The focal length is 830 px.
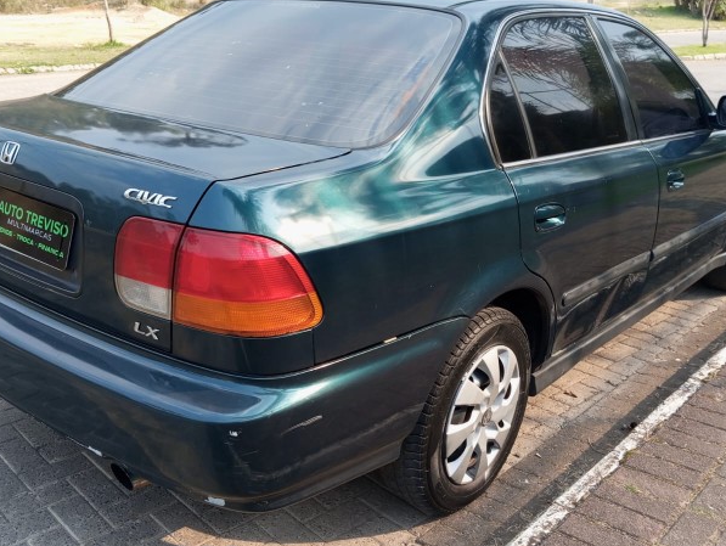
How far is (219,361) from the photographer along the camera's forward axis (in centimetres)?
218

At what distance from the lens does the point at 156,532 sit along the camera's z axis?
2804 millimetres

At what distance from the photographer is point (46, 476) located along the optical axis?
305 centimetres

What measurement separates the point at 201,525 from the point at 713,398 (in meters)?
2.34

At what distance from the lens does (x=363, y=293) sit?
2310mm

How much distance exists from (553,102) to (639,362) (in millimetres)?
1772

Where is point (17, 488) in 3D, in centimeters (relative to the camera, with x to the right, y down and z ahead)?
(-125, 78, 296)

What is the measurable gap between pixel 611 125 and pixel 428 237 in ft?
4.77

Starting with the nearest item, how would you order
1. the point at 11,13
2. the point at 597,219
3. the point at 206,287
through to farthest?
the point at 206,287 → the point at 597,219 → the point at 11,13

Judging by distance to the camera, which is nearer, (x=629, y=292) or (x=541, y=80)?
(x=541, y=80)

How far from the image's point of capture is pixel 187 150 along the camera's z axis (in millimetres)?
2436

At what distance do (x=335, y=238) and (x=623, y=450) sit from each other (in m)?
1.70

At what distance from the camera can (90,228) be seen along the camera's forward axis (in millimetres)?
2306

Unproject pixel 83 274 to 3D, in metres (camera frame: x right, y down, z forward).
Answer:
(-0.81, 0.00, 2.37)

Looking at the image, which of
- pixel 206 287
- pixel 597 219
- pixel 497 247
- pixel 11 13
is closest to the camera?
pixel 206 287

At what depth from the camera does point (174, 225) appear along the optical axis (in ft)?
7.07

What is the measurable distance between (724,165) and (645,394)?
4.32ft

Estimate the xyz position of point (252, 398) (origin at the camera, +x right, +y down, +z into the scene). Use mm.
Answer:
(-285, 322, 2136)

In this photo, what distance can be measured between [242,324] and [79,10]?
37265 mm

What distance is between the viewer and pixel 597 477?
311 cm

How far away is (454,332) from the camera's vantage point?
264 centimetres

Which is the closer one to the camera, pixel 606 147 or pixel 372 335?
pixel 372 335

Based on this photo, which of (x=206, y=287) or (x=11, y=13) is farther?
(x=11, y=13)
